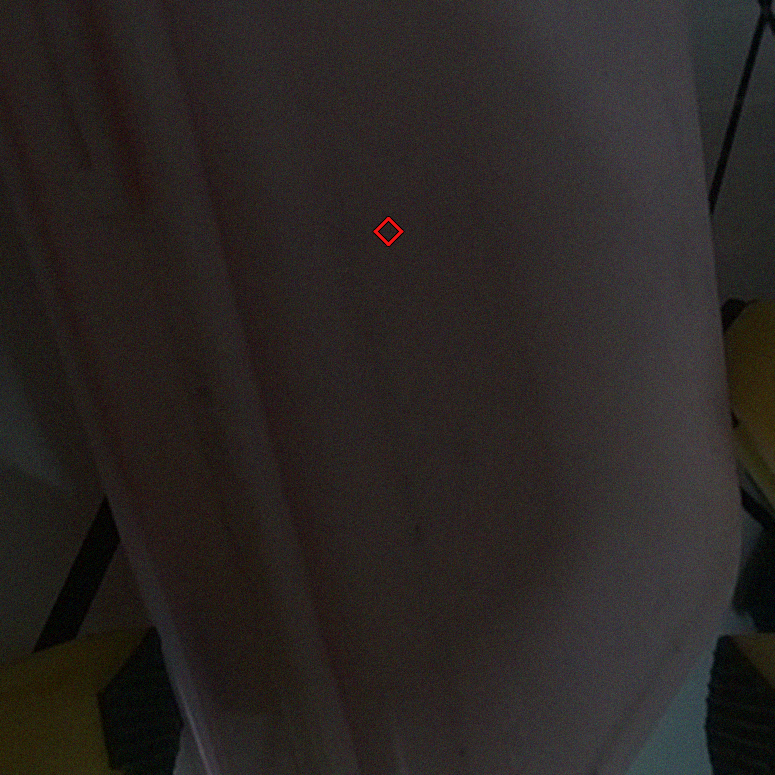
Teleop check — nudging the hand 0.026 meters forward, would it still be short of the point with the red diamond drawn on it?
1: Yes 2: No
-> 2
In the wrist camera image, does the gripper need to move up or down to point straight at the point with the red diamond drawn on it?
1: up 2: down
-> 1
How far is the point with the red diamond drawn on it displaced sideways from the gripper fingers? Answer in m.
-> Left 0.005 meters.
